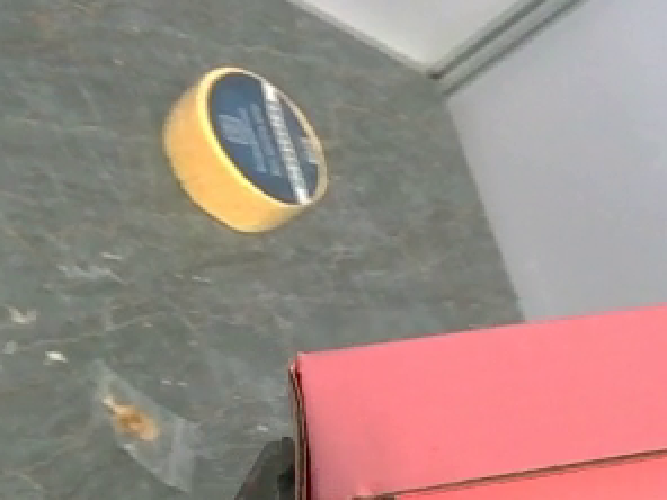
Depth-wise, of the spot at pixel (46, 381) and the spot at pixel (390, 88), the nearer is the spot at pixel (46, 381).
Between the spot at pixel (618, 422) and the spot at pixel (91, 28), the one lying at greater depth is the spot at pixel (91, 28).
The vector from the spot at pixel (537, 399) to the spot at pixel (433, 296) has a length of 60.3 centimeters.
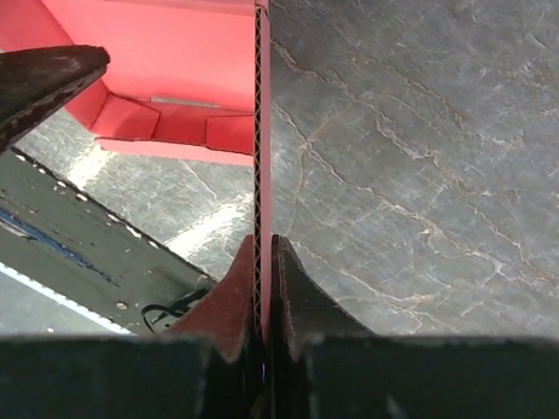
Depth-wise, of the spot at pixel (383, 47) and the spot at pixel (67, 129), the nearer is the spot at pixel (383, 47).
Between the spot at pixel (479, 44) and the spot at pixel (63, 111), the one lying at greater depth is the spot at pixel (63, 111).
The vector from the spot at pixel (479, 44) to the spot at pixel (440, 324) has a length of 23.8 centimeters.
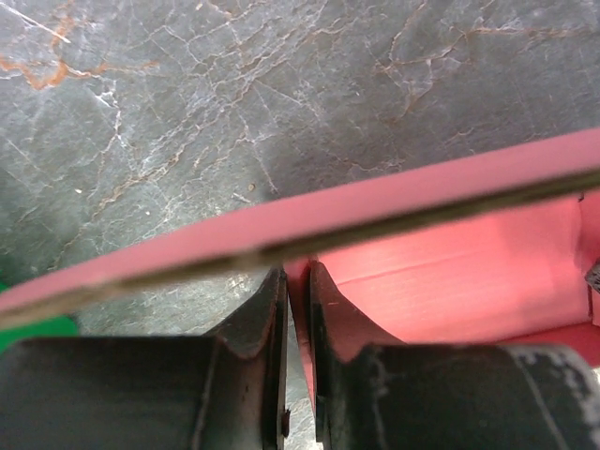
The vector from the spot at pixel (161, 213) to the spot at pixel (420, 158) has a length of 10.7 centimeters.
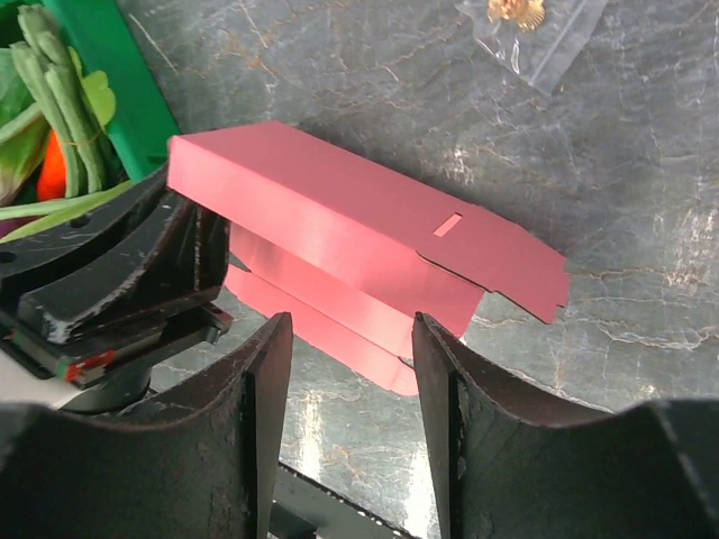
The vector from the spot at pixel (478, 382) to the spot at pixel (146, 271) has a length of 15.4 centimeters.
